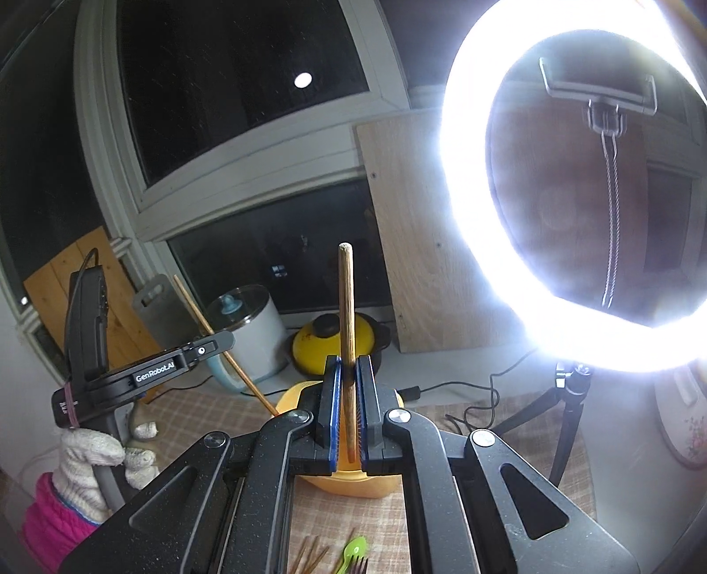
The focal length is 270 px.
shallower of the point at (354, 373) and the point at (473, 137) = point at (354, 373)
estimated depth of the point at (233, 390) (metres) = 0.52
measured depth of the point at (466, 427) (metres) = 0.34
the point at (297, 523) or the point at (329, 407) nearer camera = point at (329, 407)
